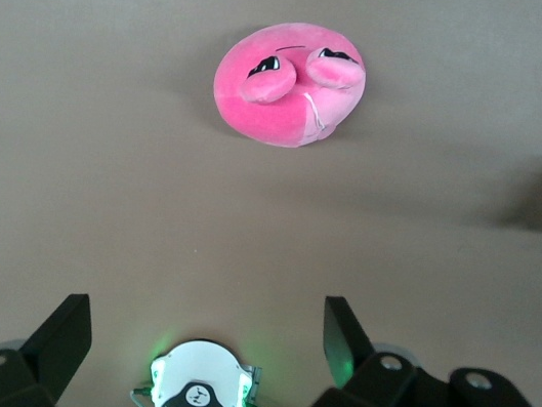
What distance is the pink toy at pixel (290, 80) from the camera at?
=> Roughly 40.0 centimeters from the viewpoint.
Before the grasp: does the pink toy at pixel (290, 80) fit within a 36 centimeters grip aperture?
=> Yes.
